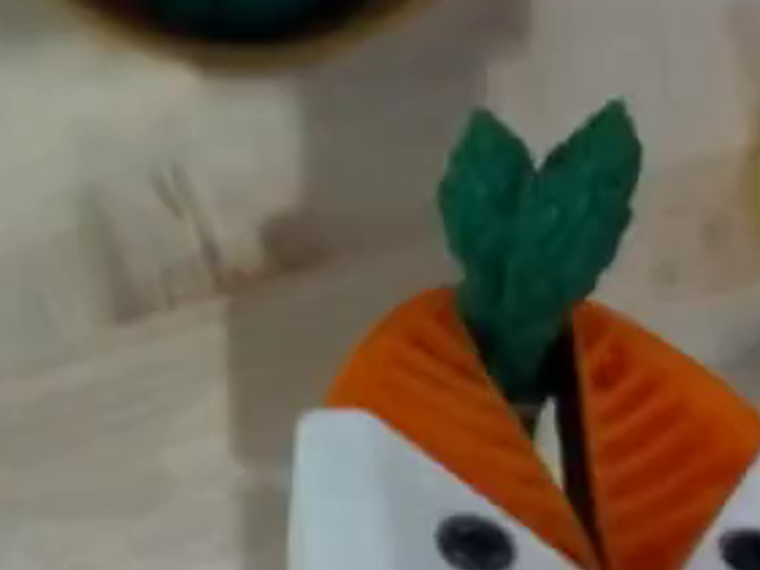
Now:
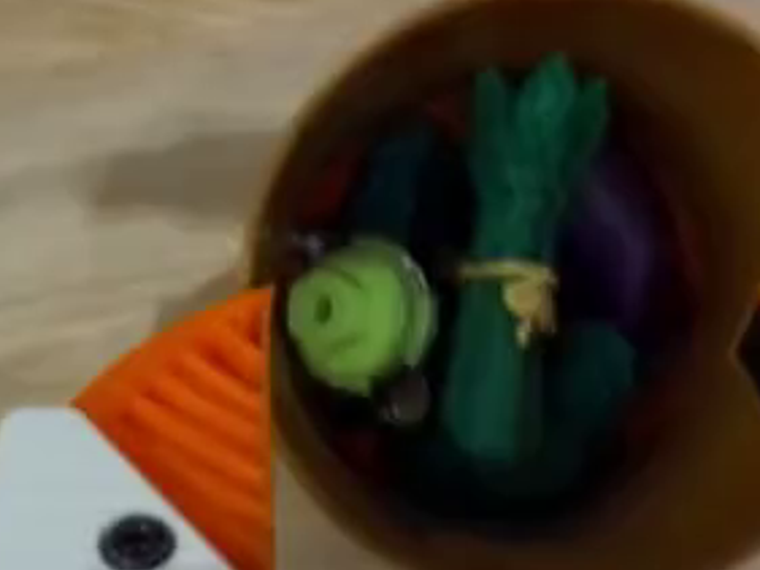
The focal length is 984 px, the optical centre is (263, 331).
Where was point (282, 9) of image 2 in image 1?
out of view
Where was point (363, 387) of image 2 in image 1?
out of view
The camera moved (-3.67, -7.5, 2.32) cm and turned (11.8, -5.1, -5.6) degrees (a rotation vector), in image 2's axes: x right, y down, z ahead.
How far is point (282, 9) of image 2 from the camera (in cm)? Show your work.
In image 1: out of view, so can't triangulate
Estimated depth ~ 33.3 cm
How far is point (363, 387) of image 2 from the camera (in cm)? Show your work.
In image 1: out of view, so can't triangulate
Estimated depth ~ 26.8 cm
